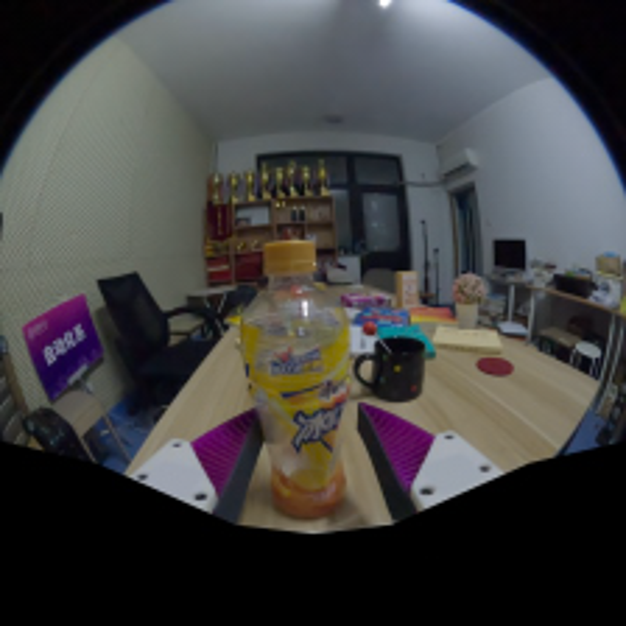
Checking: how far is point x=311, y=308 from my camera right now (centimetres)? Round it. 13 cm
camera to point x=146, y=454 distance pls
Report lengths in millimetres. 208 mm
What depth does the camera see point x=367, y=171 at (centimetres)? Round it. 344 cm
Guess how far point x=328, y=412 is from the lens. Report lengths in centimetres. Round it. 14 cm
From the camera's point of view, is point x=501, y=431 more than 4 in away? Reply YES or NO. YES
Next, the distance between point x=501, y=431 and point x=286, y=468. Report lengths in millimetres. 276 mm
